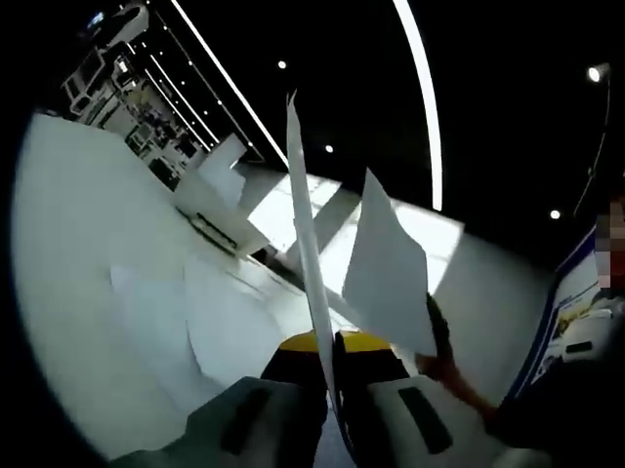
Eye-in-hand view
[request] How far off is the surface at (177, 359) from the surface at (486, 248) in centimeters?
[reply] 313 centimetres
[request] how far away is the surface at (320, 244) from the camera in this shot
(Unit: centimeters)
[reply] 332 centimetres
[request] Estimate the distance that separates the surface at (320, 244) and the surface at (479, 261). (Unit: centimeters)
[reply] 241 centimetres
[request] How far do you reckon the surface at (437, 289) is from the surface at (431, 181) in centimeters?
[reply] 166 centimetres
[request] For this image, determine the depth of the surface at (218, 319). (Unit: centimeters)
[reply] 22 centimetres
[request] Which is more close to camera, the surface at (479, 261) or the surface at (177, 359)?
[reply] The surface at (177, 359)
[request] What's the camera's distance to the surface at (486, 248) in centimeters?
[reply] 224 centimetres
